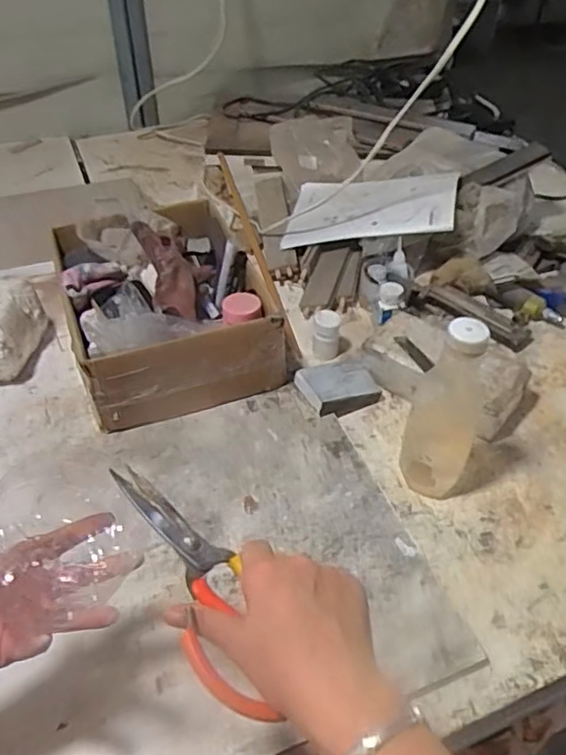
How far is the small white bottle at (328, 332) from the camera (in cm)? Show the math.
Edges: (326, 309), (326, 361)
Physical size ≈ 7.6 cm
Size in pixels = 361 - 309 = 52 px
Focal length ≈ 600 px
Depth = focal length * physical size / size in pixels = 600 * 7.6 / 52 = 87.7 cm
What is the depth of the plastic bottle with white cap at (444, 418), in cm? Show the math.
Edges: (469, 318), (424, 496)
Physical size ≈ 19.8 cm
Size in pixels = sqrt((469 - 424)^2 + (496 - 318)^2) = 184 px
Depth = focal length * physical size / size in pixels = 600 * 19.8 / 184 = 64.6 cm
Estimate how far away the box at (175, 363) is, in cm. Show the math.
Edges: (71, 345), (270, 296)
Physical size ≈ 28.8 cm
Size in pixels = sqrt((270 - 71)^2 + (345 - 296)^2) = 205 px
Depth = focal length * physical size / size in pixels = 600 * 28.8 / 205 = 84.3 cm
